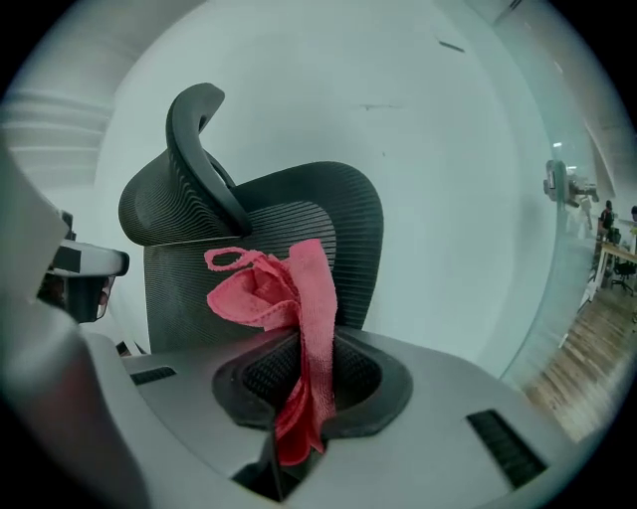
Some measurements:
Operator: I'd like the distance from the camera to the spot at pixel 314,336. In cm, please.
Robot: I'd say 8.7 cm.
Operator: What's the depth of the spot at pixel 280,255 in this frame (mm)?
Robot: Depth: 141 mm.
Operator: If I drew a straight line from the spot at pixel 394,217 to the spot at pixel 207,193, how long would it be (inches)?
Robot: It comes to 10.2 in.
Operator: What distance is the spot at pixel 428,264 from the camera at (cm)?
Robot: 24.4 cm from the camera.
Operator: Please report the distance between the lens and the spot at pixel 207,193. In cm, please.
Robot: Estimated at 7.1 cm.
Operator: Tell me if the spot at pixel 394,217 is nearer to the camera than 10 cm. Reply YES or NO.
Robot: NO
